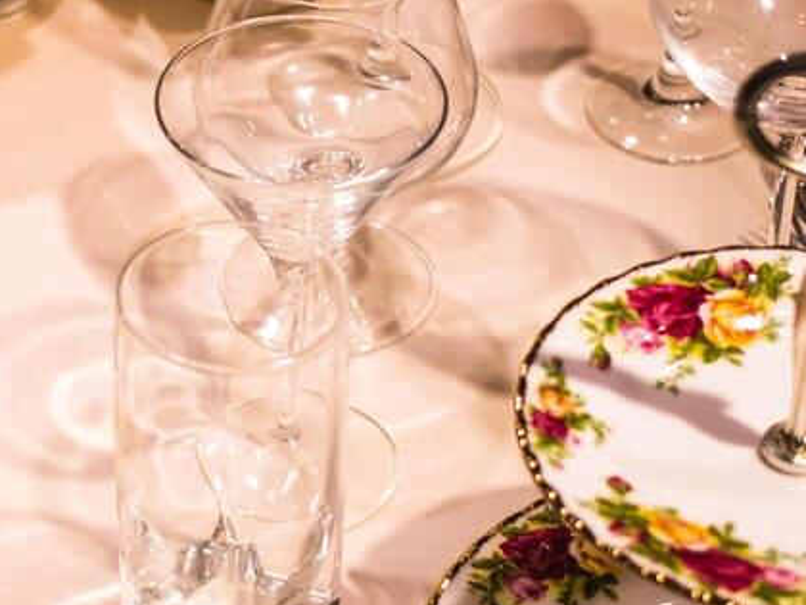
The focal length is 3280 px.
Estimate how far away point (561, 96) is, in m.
1.247
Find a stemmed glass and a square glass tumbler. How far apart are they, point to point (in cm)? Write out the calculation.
Stemmed glass: pixel (302, 154), depth ~ 108.6 cm
Square glass tumbler: pixel (225, 481), depth ~ 98.7 cm
Offset in the image plane ~ 10.9 cm
Depth offset = 108.6 - 98.7 = 9.9 cm
Straight-line distance = sqrt(offset in the image plane**2 + depth offset**2) = sqrt(10.9**2 + 9.9**2) = 14.7 cm
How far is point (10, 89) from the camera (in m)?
1.258
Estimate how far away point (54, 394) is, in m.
1.123
